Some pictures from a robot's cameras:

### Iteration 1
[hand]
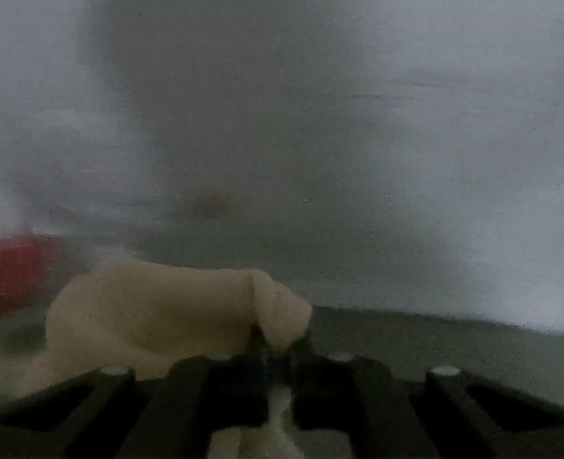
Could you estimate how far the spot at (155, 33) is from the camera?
~0.492 m

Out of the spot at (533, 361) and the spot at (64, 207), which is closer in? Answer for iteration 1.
The spot at (533, 361)

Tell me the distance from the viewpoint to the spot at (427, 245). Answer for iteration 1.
~0.517 m


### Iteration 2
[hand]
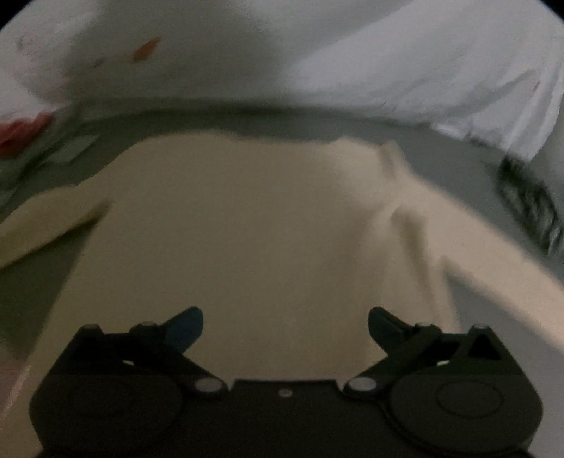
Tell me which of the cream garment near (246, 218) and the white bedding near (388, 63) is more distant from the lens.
The white bedding

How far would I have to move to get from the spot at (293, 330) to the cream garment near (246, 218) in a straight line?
~0.124 m

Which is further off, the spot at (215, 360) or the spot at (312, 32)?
The spot at (312, 32)


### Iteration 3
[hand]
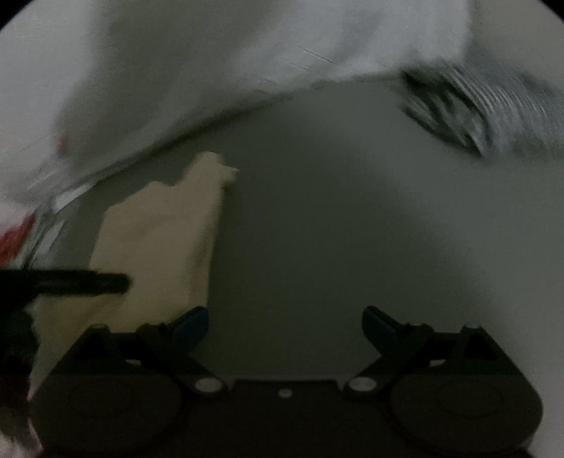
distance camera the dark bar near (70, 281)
~0.131 m

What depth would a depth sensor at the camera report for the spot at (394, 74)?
~0.449 m

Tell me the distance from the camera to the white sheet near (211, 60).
~0.358 m

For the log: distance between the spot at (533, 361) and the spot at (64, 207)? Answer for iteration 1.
~0.677 m

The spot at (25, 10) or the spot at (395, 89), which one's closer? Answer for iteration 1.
The spot at (395, 89)

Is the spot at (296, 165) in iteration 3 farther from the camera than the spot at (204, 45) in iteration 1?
No

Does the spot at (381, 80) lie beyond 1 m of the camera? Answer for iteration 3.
No

